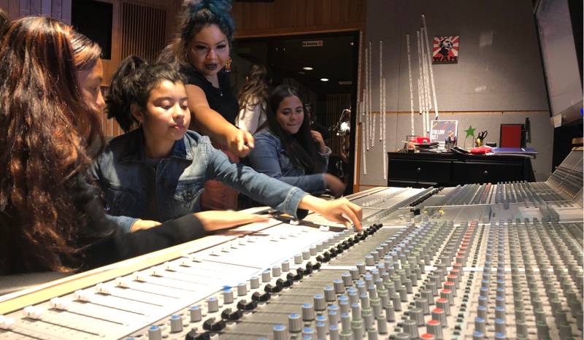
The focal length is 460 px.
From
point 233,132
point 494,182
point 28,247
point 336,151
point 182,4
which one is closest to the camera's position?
point 28,247

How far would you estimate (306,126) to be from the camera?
250cm

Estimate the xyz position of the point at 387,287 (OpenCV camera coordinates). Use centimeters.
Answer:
(14, 17, 65)

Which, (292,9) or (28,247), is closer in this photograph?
(28,247)

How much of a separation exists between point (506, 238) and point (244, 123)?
1.37 meters

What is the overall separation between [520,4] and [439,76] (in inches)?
35.5

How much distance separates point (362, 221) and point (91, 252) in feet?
2.35

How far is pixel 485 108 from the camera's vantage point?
13.6ft

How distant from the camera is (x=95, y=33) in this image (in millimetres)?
3494

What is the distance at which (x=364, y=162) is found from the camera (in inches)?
181

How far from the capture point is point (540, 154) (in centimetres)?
396

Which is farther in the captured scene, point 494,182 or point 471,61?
point 471,61

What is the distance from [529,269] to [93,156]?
1091mm

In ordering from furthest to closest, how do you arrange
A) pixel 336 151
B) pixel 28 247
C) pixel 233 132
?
pixel 336 151, pixel 233 132, pixel 28 247

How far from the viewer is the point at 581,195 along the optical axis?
1.28 m

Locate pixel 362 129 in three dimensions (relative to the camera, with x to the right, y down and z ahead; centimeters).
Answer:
(71, -41, 459)

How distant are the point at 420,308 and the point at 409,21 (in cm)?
429

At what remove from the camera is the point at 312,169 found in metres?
2.38

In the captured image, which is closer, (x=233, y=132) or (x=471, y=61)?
(x=233, y=132)

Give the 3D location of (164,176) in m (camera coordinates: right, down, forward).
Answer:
(-0.46, 0.02, 1.63)

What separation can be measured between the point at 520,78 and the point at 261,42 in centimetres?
258

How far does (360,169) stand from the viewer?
4.62m

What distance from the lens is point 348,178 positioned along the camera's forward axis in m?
4.61
